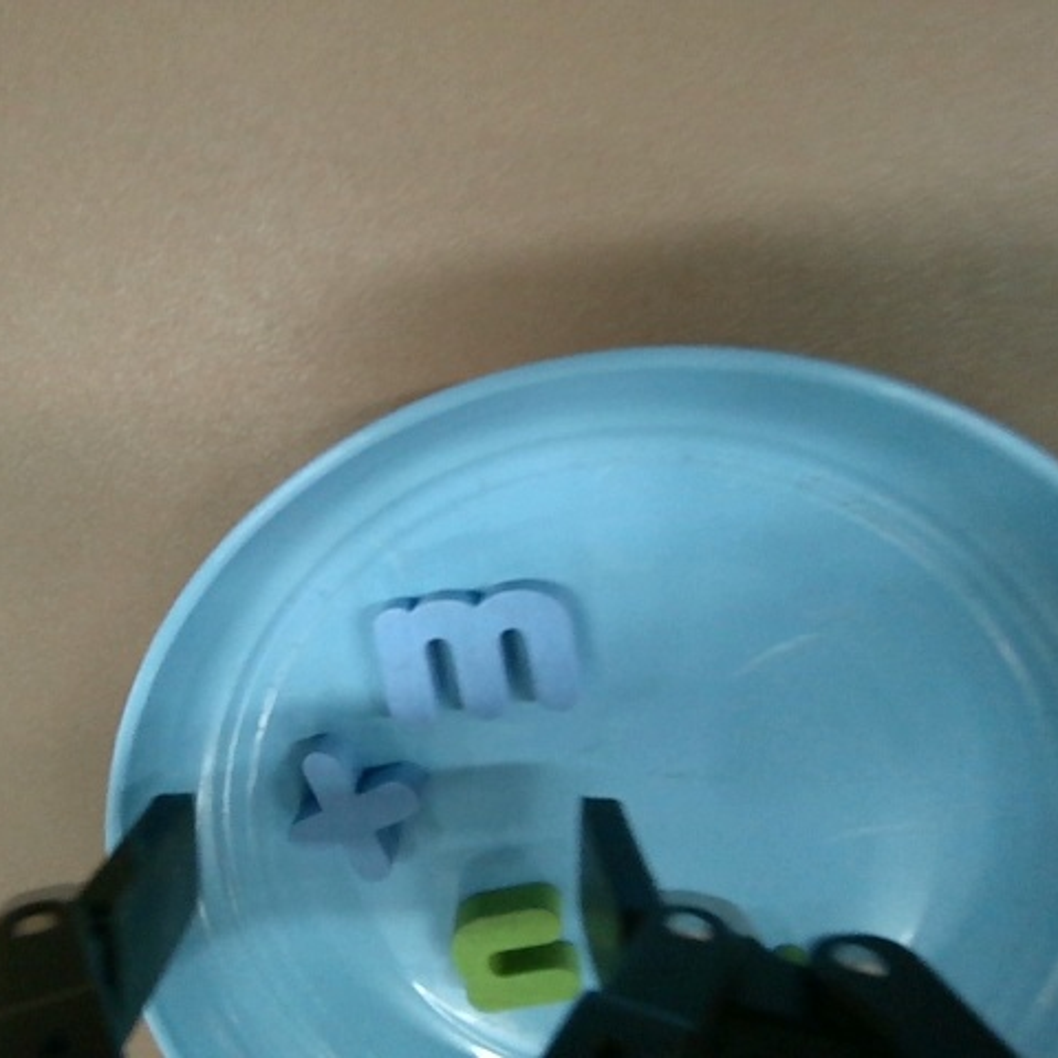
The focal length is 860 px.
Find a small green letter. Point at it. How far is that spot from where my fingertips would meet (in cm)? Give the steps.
Where the fingertips would meet: pixel (385, 861), depth ≈ 16.4 cm
Small green letter: pixel (514, 944), depth ≈ 17.0 cm
Ahead = object depth - fingertip depth = 17.0 - 16.4 = 0.6 cm
Right of the fingertips ≈ 2.5 cm
Down from the fingertips ≈ 1.9 cm
Straight-line distance = √(ahead² + right² + down²) = √(0.6² + 2.5² + 1.9²) = 3.2 cm
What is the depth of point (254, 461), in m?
0.17
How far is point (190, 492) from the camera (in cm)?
16.8
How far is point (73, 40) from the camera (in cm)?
15.0
